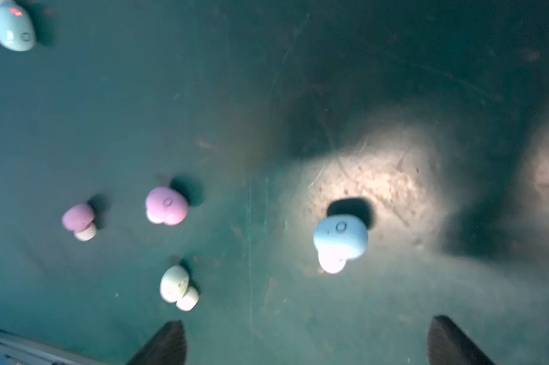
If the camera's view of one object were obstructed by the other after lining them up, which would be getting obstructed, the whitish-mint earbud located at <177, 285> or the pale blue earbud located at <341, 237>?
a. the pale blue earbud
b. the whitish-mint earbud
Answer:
b. the whitish-mint earbud
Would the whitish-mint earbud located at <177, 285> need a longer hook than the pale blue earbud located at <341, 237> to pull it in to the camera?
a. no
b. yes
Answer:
b. yes
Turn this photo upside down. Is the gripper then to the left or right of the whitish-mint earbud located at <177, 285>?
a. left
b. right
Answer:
a. left
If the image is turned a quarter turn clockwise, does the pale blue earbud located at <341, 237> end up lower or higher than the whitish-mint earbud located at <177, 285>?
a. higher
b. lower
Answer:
b. lower
